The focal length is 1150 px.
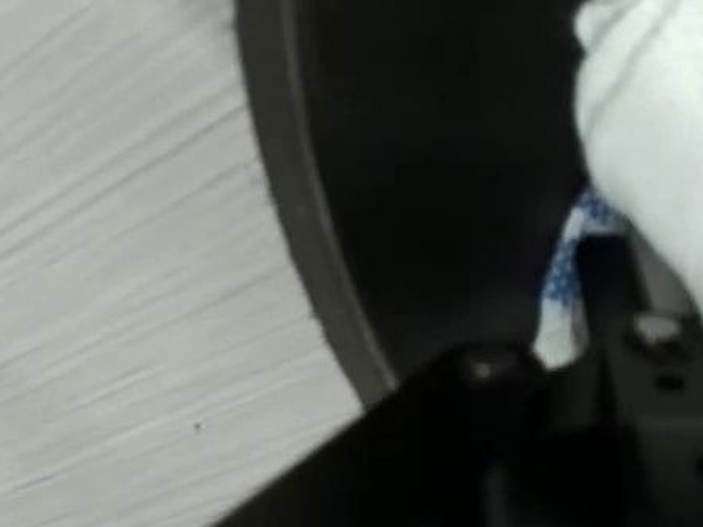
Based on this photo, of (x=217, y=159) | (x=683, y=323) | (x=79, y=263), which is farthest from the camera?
(x=79, y=263)

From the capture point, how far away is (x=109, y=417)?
27.6cm

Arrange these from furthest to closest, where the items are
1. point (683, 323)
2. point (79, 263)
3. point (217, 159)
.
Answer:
point (79, 263)
point (217, 159)
point (683, 323)

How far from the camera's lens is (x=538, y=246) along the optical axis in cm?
17.8

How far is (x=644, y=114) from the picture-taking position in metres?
0.139

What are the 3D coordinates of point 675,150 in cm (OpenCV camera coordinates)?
(3.9, -1.4, 13.7)

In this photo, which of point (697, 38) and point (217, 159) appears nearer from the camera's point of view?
point (697, 38)

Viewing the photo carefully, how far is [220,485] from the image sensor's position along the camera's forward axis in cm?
28.2

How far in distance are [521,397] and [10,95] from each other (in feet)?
0.434

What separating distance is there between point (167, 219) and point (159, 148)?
0.017 meters

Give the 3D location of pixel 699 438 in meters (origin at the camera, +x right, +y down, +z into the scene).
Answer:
(0.031, 0.016, 0.101)

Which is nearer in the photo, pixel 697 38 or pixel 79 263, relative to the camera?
pixel 697 38

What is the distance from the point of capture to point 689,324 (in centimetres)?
12.8

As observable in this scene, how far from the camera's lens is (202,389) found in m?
0.259

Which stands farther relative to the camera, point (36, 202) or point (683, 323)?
point (36, 202)

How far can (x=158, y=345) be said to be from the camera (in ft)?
0.827

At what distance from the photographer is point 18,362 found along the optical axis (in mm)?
271

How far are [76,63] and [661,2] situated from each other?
0.108m

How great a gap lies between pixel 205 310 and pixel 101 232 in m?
0.026

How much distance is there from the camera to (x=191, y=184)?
0.708ft

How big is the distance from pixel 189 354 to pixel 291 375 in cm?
2.2

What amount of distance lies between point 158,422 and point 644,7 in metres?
0.170

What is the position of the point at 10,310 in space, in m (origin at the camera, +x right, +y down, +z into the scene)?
(-0.072, 0.009, 0.259)
